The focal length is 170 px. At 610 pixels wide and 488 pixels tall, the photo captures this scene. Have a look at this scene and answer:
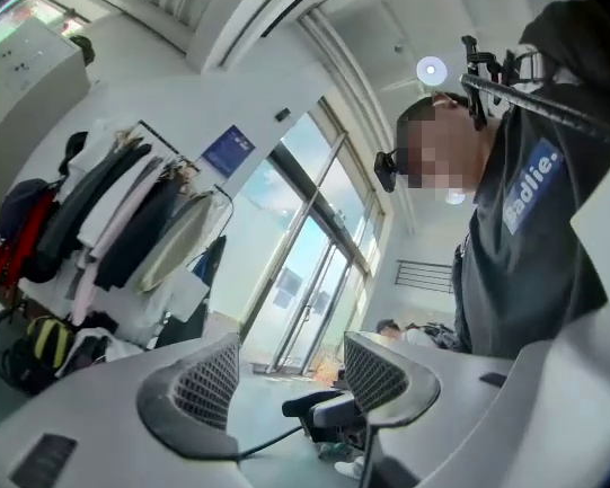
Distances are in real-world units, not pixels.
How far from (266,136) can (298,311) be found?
2.24m

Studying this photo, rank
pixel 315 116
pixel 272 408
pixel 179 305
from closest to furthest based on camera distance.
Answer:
pixel 179 305 → pixel 272 408 → pixel 315 116

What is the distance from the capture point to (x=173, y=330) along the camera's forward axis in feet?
2.79

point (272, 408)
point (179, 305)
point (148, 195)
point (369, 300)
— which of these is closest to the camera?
point (148, 195)

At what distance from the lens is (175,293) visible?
2.613ft

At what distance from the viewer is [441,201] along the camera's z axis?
4486mm

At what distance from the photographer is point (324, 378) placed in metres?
2.47

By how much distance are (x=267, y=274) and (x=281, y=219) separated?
0.72 metres

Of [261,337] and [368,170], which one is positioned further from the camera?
[368,170]

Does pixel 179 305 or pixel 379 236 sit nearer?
pixel 179 305

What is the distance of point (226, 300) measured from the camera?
66.11 inches

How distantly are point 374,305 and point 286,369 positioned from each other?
2.44 m

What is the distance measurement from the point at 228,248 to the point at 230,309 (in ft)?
2.25

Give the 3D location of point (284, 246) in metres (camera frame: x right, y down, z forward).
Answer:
(-0.257, 0.028, 2.149)

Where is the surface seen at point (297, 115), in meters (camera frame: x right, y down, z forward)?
(-0.073, -1.580, 1.824)

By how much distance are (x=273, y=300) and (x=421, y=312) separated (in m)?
3.80

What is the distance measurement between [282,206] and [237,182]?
870 millimetres

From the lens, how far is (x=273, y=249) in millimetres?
2102

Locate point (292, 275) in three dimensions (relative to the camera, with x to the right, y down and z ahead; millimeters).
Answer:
(-167, 432, 2297)

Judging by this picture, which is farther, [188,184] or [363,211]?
[363,211]

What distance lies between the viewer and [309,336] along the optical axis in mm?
2601

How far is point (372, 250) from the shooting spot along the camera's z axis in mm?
4094

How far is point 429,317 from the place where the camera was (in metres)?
3.52
